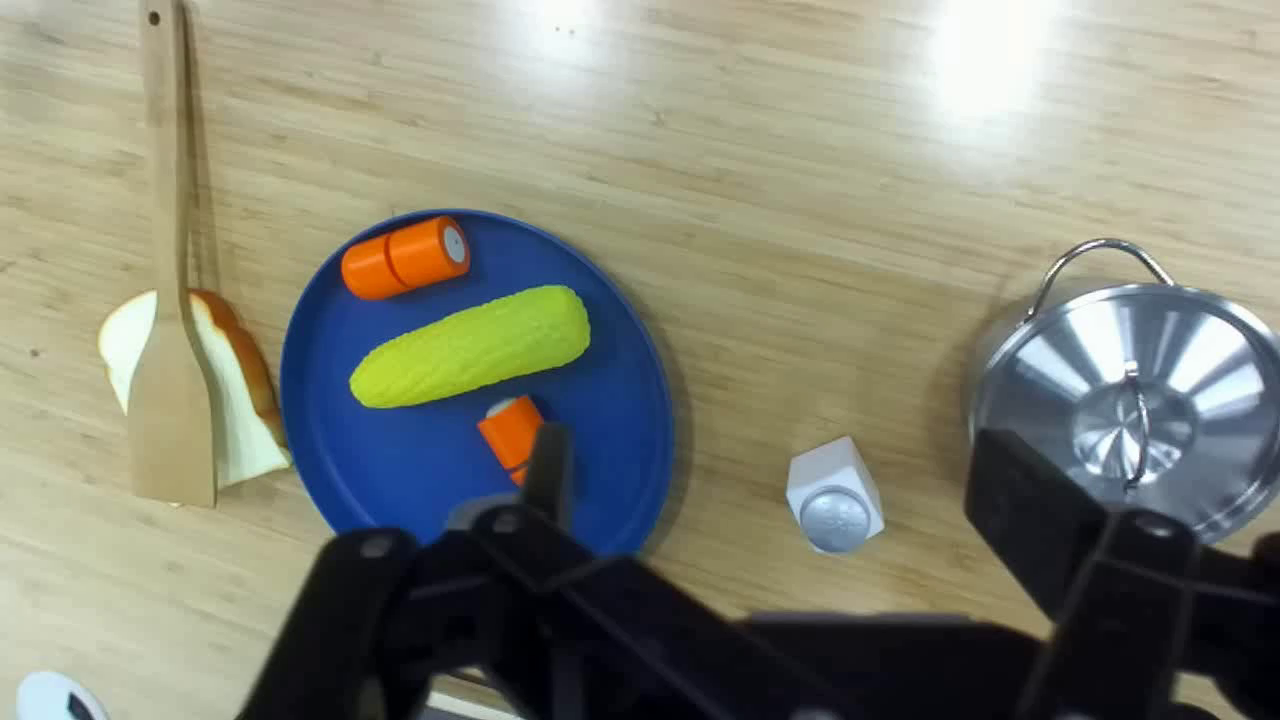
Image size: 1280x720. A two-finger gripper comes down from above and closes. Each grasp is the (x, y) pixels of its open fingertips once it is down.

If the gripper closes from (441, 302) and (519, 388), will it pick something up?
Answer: Yes

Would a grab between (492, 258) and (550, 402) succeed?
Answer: Yes

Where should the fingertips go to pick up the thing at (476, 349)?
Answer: [[458, 291], [496, 396]]

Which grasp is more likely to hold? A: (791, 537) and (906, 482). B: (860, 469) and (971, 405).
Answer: A

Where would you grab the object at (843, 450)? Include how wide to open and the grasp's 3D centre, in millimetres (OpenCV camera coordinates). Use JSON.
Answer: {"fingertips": [[782, 510], [889, 470]], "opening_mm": 57, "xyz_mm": [98, 64, 371]}

